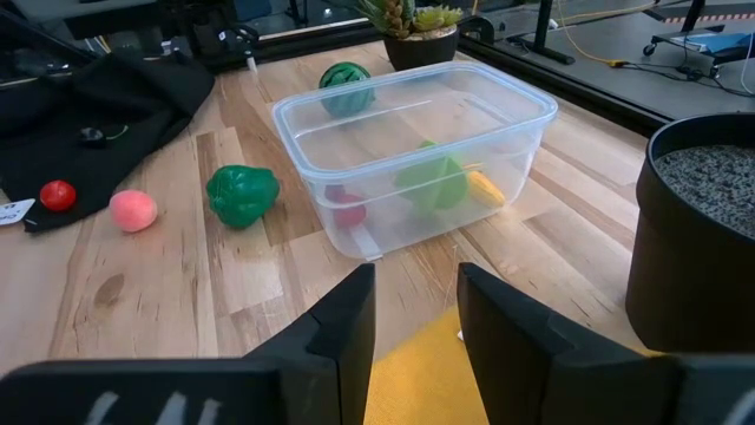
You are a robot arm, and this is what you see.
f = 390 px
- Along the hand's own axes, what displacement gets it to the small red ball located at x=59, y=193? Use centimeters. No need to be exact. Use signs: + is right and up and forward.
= -29, -4, 22
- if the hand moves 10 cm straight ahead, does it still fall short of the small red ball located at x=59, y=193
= Yes
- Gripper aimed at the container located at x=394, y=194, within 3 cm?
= Yes
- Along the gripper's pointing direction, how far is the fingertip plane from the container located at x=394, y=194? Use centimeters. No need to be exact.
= 12
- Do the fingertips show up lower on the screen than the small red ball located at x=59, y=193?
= Yes
